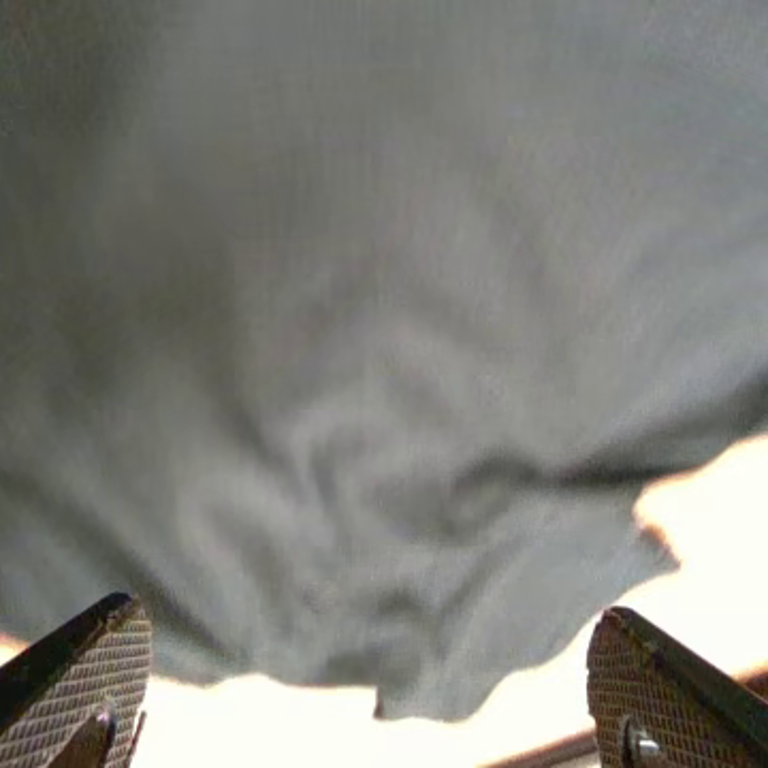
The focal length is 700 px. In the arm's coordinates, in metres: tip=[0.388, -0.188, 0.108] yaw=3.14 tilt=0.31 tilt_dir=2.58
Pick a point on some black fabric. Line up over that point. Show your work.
Black fabric: at (231, 308)
Spot straight below the gripper: (258, 271)
Gap right in the image ≈ -0.009 m
Gap up in the image ≈ -0.011 m
Image right, in the arm's axes = (cos(yaw), sin(yaw)) = (cos(3.14), sin(3.14)) = (-1.000, 0.002)
Image up, in the arm's axes = (-sin(yaw), cos(yaw)) = (-0.002, -1.000)
Move = gap right × image right + gap up × image up = -0.009 × (-1.000, 0.002) + (-0.011) × (-0.002, -1.000) = (0.009, 0.011) m
Target = tip + move = (0.388, -0.188) + (0.009, 0.011) = (0.397, -0.177) m
Distance to move = √(0.009² + 0.011²) = 0.014 m
Lined up to begin with (within 0.02 m)? 0.014 < 0.02, so yes
